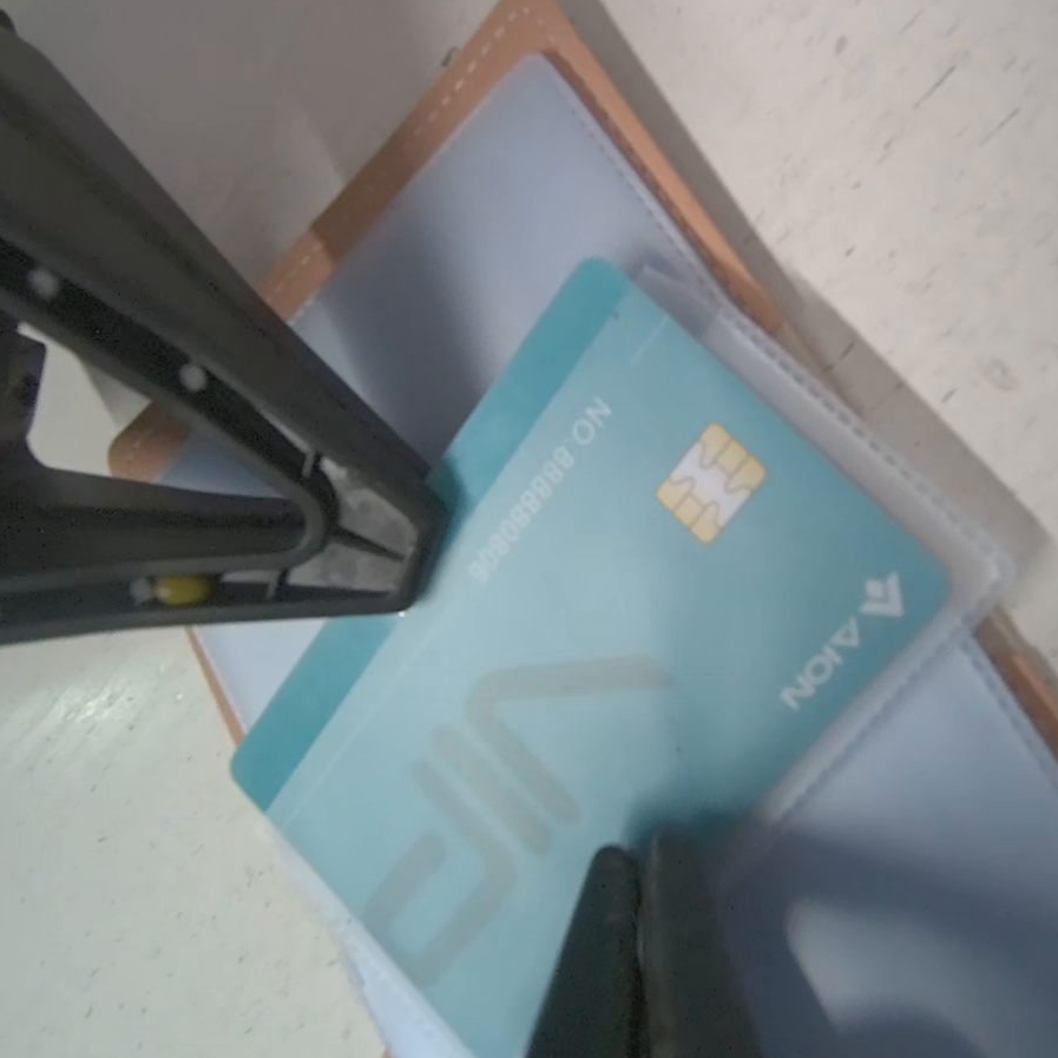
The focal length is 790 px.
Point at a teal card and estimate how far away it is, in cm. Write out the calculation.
Location: (674, 596)
Opposite edges: (341, 900), (780, 416)
Apparent size = √((780 − 341)² + (900 − 416)²) = 653 px
Actual size ≈ 8.0 cm
Distance from the camera = focal length × actual size / apparent size = 790 × 8.0 / 653 = 9.7 cm
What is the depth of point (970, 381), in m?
0.087
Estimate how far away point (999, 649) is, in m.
0.083
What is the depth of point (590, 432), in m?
0.093
